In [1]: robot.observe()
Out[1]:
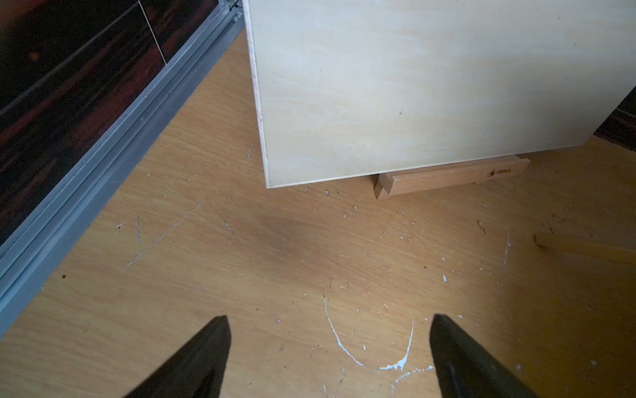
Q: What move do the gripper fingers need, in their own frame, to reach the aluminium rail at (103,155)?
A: Estimate: 28 cm left, 1 cm up and 21 cm forward.
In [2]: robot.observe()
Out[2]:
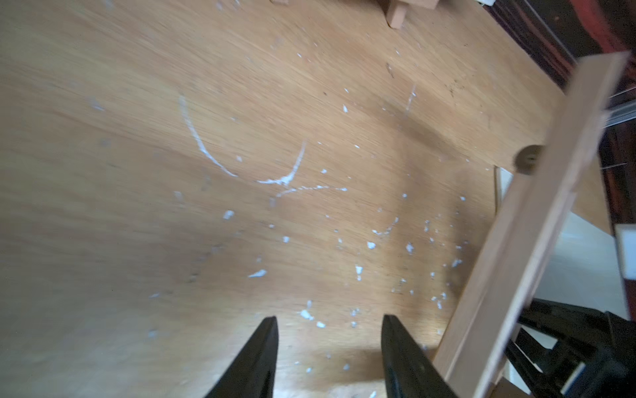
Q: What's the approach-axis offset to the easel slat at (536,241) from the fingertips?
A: Estimated 6 cm.
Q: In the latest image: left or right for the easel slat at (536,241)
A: The answer is right.
